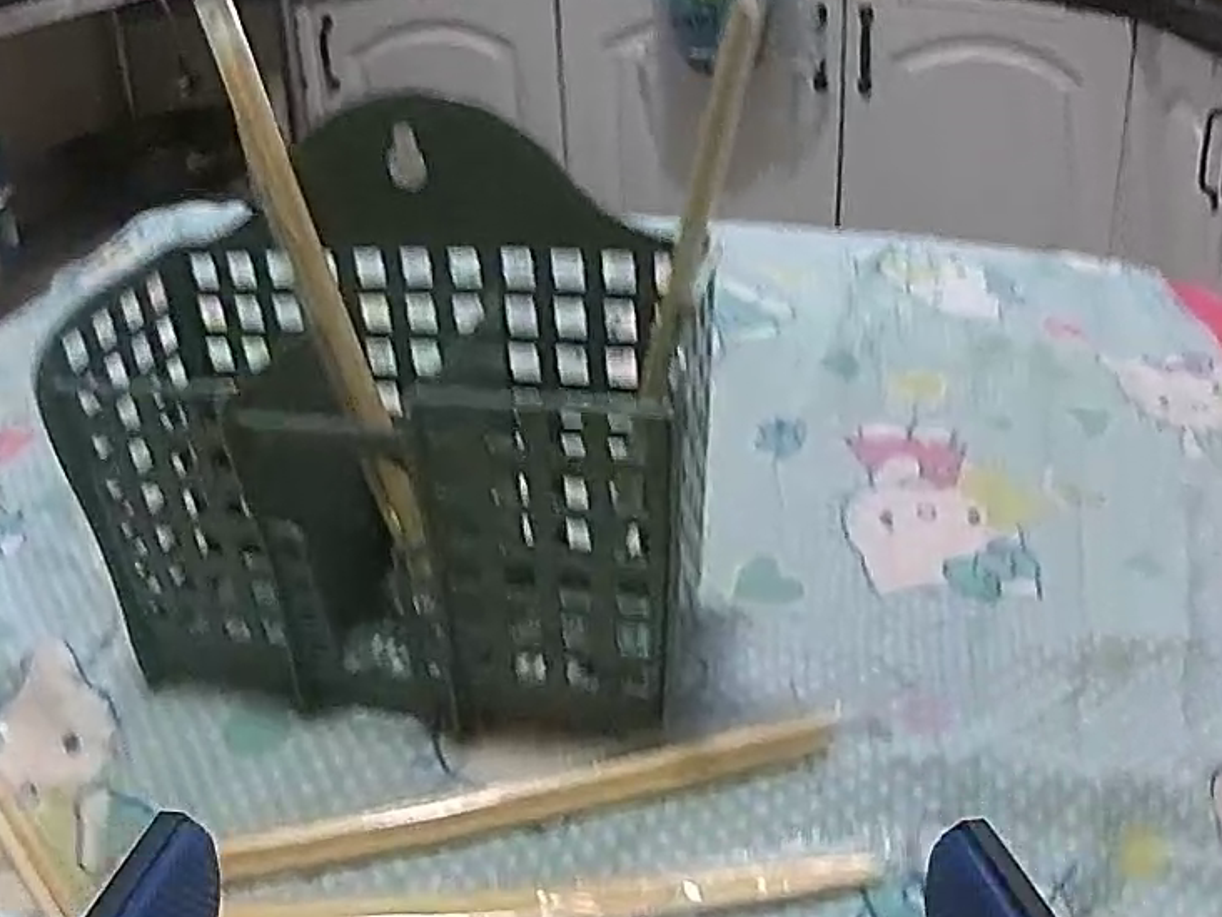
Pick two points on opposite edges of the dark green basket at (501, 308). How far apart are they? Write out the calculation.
Real size ≈ 17.1 cm
Edge pixels: (355, 703), (388, 99)
Size in the image = √((388 − 355)² + (703 − 99)²) = 605 px
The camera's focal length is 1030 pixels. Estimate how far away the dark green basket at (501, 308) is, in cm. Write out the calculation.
Depth = focal length × real size ÷ size in the image = 1030 × 17.1 ÷ 605 = 29.1 cm
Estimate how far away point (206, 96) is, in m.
1.480
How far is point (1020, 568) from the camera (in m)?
0.328
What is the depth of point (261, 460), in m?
0.248
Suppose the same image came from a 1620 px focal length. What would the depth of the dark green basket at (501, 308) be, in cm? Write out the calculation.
Depth = focal length × real size ÷ size in the image = 1620 × 17.1 ÷ 605 = 45.8 cm
